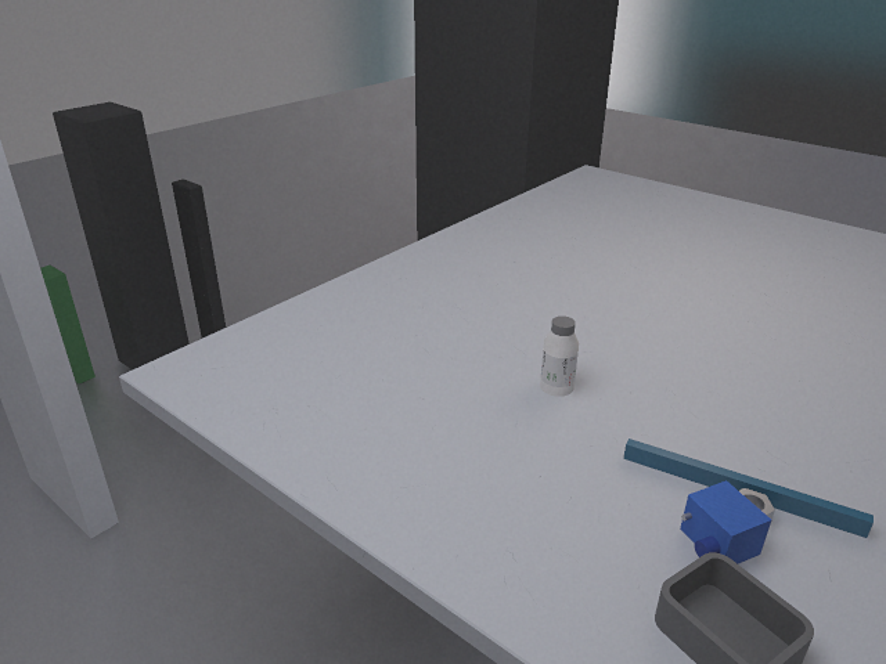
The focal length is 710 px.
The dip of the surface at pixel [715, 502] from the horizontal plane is 0°.
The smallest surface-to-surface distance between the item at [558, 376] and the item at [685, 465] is 12.8 centimetres.
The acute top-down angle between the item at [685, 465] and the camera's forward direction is 62°.
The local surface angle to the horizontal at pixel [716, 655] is 89°.
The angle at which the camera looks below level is 31°.
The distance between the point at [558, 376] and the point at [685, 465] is 20.0 centimetres.
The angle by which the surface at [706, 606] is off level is 0°.
